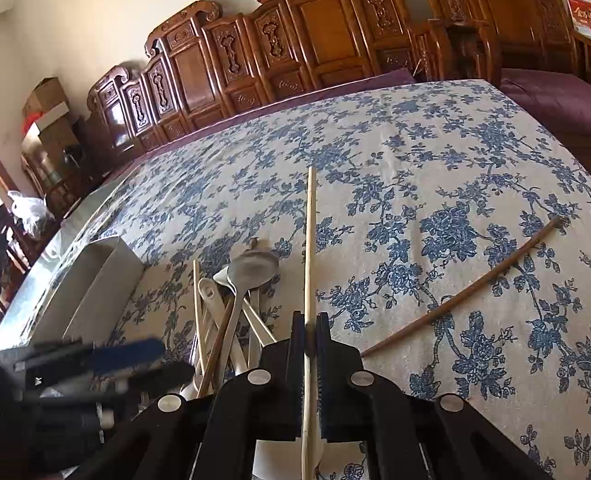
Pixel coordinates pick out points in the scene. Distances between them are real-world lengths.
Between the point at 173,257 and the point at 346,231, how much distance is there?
0.209 m

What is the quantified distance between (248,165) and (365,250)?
0.910ft

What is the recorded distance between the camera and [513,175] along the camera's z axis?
22.5 centimetres

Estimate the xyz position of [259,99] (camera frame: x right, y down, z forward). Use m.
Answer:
(-0.172, -0.653, 1.214)

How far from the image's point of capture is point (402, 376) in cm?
14.6

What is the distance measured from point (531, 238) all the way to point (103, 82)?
2135 mm

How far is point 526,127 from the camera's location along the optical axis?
276 mm

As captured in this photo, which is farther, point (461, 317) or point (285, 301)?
point (285, 301)

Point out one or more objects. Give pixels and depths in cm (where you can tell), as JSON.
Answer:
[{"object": "blue-flowered tablecloth", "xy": [473, 179], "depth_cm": 24.0}, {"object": "pale wooden chopstick", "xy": [310, 240]}]

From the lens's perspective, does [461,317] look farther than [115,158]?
No

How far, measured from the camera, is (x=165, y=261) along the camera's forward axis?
0.327 metres

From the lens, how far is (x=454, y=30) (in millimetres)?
521

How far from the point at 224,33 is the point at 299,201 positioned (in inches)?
49.52

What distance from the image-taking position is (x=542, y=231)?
16.7 cm

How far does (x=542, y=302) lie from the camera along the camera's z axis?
0.134 meters

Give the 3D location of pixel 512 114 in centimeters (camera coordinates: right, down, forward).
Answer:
(32.2, -19.5, 31.0)

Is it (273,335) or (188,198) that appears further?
(188,198)

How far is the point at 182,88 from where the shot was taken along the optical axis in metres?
1.279
